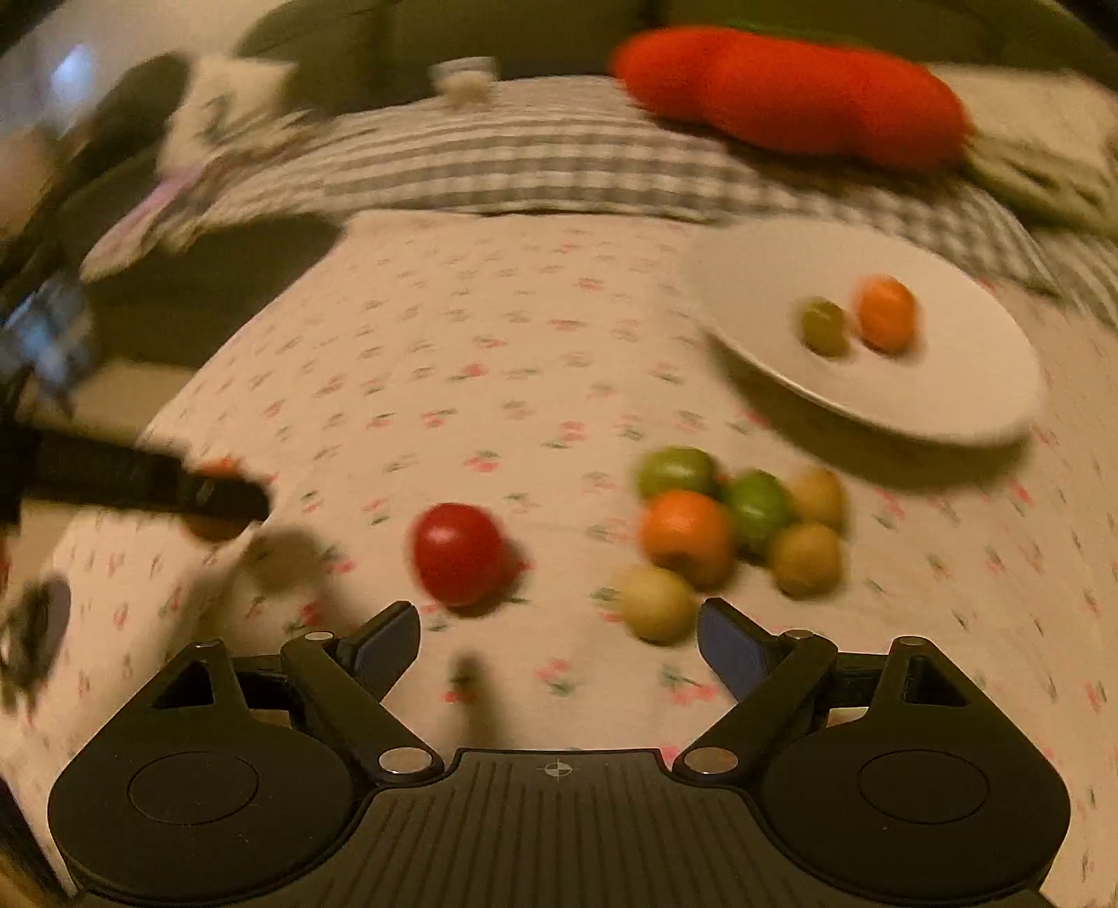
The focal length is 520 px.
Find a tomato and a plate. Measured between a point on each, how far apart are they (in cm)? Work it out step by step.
Tomato: pixel (458, 554), depth ≈ 17.9 cm
Plate: pixel (909, 399), depth ≈ 22.4 cm
Difference in the image plane ≈ 22.6 cm
Depth difference = 22.4 - 17.9 = 4.5 cm
Straight-line distance = √(difference in the image plane² + depth difference²) = √(22.6² + 4.5²) = 23.0 cm
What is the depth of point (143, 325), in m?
0.858
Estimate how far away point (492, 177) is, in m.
0.410
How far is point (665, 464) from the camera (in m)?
0.200
